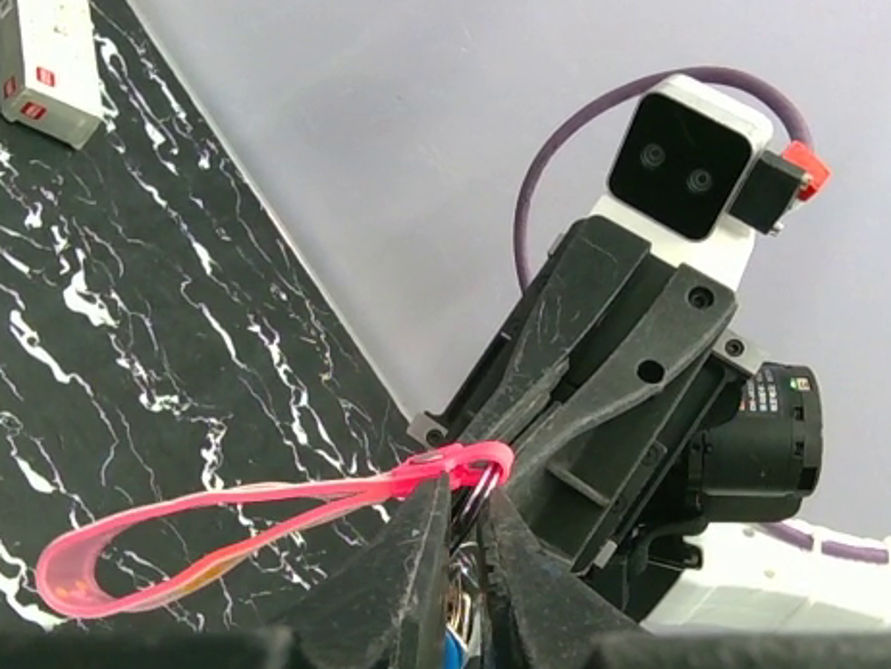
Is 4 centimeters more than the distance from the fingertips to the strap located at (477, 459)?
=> Yep.
